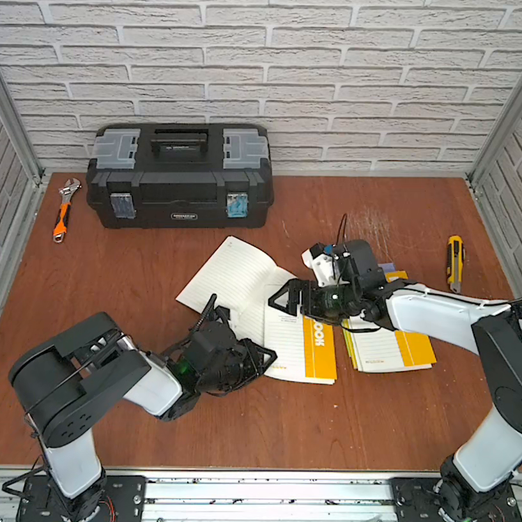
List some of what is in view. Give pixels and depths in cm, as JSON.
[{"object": "black plastic toolbox", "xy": [140, 175], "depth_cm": 98.0}, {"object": "orange handled adjustable wrench", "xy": [61, 222], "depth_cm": 110.9}]
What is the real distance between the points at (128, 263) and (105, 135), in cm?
29.8
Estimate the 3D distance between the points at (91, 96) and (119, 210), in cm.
29.1
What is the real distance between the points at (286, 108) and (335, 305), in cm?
52.3
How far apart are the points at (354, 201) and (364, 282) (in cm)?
45.7
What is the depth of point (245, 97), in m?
1.10
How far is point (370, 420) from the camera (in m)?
0.84
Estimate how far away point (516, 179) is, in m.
1.11
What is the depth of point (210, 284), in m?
1.00
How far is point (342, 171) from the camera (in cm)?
126.5
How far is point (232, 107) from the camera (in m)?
1.12
